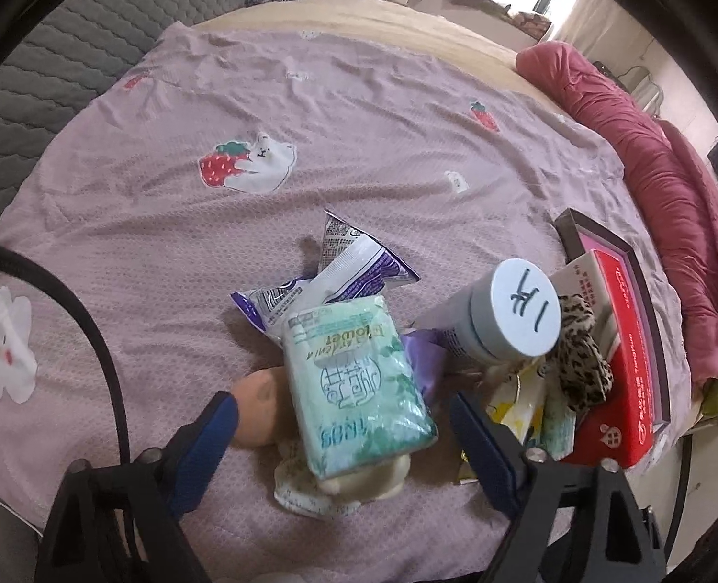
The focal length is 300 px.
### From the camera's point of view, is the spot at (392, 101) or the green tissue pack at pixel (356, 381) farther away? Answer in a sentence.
It would be the spot at (392, 101).

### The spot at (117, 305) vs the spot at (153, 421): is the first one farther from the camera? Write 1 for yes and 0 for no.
1

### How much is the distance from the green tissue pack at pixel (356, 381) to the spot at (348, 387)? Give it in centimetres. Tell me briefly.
Estimated: 0.4cm.

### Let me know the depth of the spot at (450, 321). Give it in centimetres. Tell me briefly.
15.3cm from the camera.

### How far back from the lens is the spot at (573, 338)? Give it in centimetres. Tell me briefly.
About 11.9cm.

